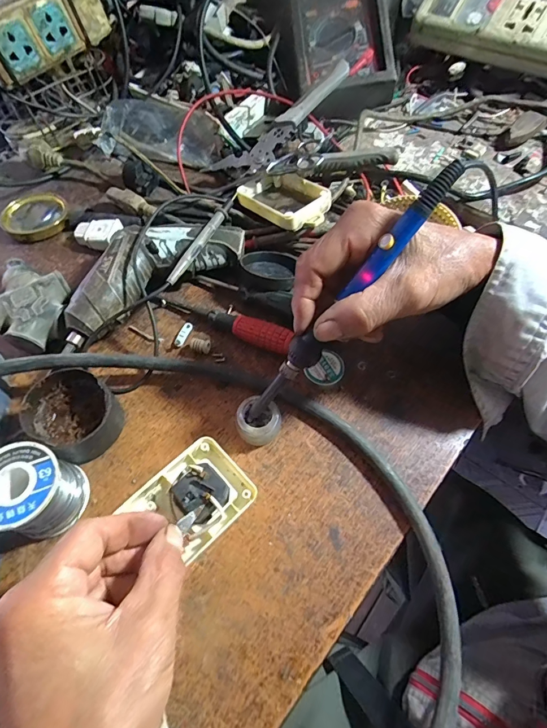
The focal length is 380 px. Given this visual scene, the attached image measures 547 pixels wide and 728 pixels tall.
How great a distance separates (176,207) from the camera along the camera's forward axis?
0.40 m

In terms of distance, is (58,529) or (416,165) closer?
(58,529)

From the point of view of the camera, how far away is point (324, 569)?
253 millimetres

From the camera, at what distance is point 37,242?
0.40 m

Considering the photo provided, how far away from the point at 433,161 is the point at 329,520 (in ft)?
1.30

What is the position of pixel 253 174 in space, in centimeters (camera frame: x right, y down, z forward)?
(-2.1, -19.7, 39.6)

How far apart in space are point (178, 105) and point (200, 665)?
21.46 inches

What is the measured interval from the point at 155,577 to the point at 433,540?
0.18 meters

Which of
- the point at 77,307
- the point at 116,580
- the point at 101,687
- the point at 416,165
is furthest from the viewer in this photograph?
the point at 416,165

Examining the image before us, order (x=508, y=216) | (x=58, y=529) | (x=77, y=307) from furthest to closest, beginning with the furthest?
(x=508, y=216) → (x=77, y=307) → (x=58, y=529)

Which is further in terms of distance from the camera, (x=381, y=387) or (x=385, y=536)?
(x=381, y=387)

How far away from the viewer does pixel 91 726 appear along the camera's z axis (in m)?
0.15

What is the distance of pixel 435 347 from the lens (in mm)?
330

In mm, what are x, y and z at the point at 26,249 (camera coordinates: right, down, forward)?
(-257, -119, 396)

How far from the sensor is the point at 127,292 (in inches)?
12.95

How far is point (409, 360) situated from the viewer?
0.33 m

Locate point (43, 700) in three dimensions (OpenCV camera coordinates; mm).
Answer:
(-90, 132, 149)

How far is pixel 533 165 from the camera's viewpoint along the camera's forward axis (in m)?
0.42

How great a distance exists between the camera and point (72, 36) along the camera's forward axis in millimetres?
398

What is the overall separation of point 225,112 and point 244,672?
0.54 m

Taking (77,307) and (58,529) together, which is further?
(77,307)

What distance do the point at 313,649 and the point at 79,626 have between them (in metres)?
0.14

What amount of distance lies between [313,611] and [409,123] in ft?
1.69
